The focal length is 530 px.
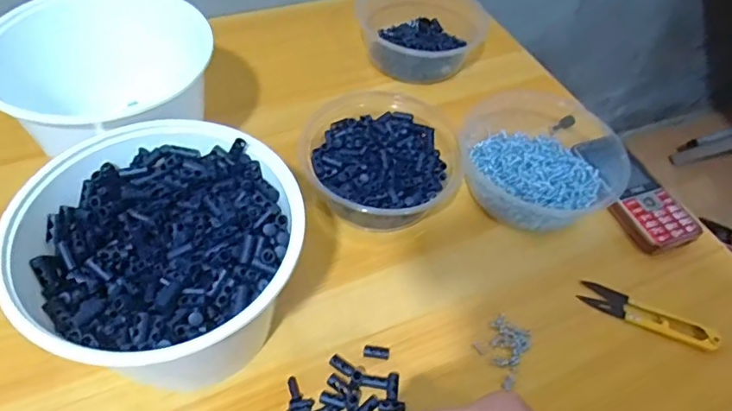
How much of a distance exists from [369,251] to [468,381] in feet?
0.424

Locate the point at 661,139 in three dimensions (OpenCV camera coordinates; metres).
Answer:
(0.817, -0.183, 1.469)

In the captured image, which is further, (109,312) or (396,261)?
(396,261)

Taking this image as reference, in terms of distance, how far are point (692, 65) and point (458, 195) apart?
3.556 feet

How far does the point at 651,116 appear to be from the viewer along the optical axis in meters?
1.410

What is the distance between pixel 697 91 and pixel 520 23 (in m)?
0.729

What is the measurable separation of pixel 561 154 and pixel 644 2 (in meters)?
0.698

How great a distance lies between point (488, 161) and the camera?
503 millimetres

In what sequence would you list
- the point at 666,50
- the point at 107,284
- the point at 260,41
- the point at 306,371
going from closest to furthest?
the point at 107,284, the point at 306,371, the point at 260,41, the point at 666,50

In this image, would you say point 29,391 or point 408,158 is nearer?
point 29,391

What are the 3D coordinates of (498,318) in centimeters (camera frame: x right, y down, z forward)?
(10.3, 8.8, 41.5)

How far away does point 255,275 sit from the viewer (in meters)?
0.315

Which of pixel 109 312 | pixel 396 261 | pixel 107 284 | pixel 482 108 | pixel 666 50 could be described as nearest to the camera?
pixel 109 312

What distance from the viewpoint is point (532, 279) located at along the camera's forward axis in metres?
0.438

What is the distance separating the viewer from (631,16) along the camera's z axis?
103.0 cm

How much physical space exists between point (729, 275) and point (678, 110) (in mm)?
1113

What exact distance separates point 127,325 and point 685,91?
144.9 centimetres

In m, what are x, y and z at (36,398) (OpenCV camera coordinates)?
(-0.217, 0.127, 0.350)

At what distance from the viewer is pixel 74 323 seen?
28.6 centimetres

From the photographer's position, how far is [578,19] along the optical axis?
0.954 meters

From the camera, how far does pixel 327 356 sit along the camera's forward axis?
388 mm

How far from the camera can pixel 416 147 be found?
1.536 ft

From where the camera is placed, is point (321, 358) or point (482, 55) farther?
point (482, 55)
